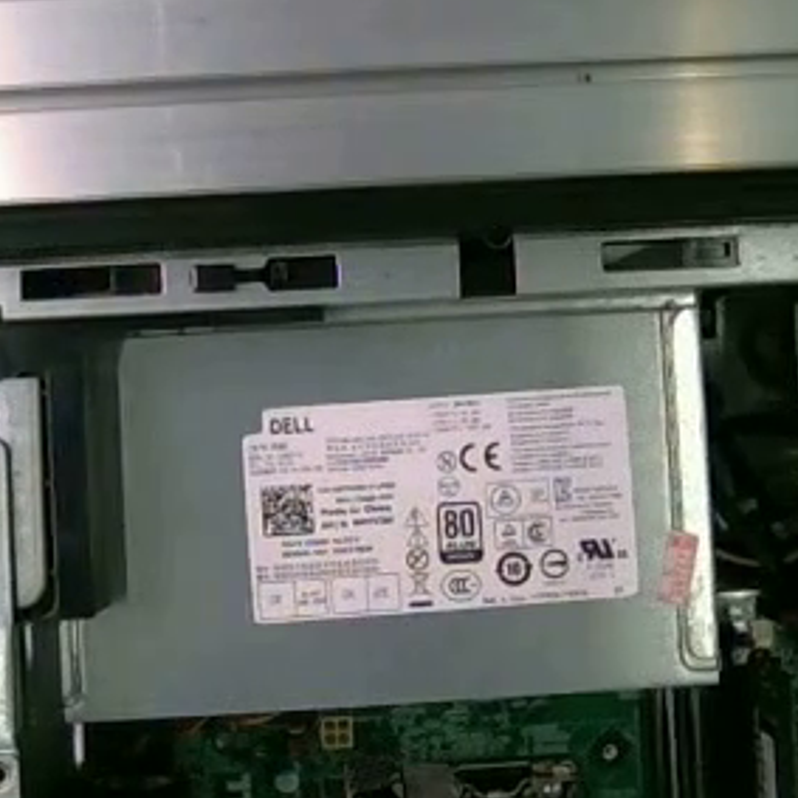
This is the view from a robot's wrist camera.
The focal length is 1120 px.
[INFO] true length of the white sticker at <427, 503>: 8 centimeters.
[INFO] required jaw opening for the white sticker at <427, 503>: 4 centimeters.
